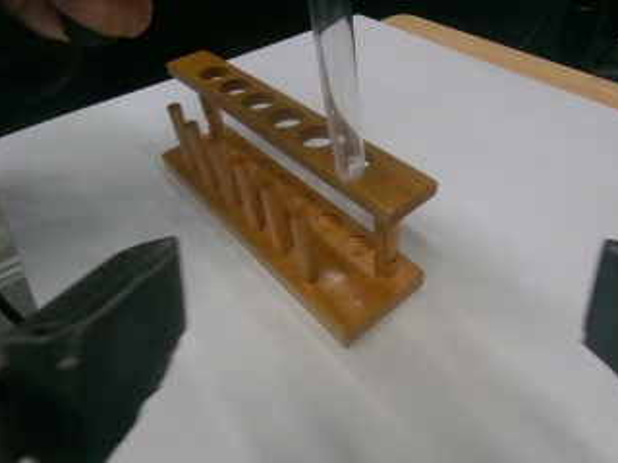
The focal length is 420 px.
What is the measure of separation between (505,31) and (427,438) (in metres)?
1.555

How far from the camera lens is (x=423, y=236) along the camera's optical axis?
297 millimetres

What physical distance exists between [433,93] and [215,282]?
0.306 meters

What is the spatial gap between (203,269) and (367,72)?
1.040ft

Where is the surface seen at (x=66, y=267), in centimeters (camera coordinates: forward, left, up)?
(31.0, 17.1, -2.5)

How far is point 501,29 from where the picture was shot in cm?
139.4

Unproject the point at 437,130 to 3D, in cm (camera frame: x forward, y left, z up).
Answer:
(38.9, -12.2, 9.6)

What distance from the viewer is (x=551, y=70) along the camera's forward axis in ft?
1.620

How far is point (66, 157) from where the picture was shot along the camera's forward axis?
1.349 ft

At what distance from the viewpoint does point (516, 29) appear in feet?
4.496

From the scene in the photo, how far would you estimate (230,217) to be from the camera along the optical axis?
0.308 meters

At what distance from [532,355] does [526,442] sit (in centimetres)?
4.9

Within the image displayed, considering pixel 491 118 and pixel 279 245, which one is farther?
pixel 491 118

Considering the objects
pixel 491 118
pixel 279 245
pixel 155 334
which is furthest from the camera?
pixel 491 118

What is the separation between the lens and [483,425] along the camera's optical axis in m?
0.203

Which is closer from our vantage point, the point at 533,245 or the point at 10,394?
the point at 10,394

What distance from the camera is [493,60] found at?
0.518 metres

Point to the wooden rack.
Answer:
[306, 218]
